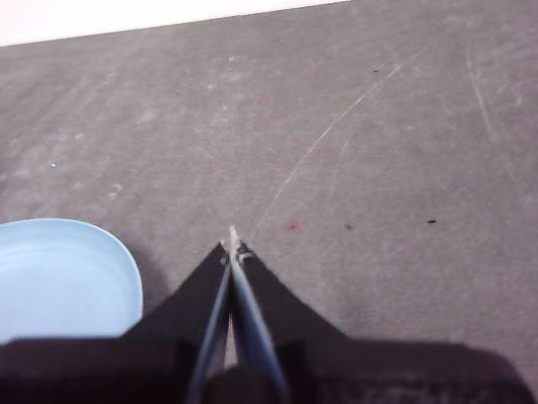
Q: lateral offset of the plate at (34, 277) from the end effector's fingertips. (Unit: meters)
About 0.134m to the left, I think.
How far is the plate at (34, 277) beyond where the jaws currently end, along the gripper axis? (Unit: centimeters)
I'd say 14.2cm.
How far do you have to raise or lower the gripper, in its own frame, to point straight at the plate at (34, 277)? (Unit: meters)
Shift 0.108m down.
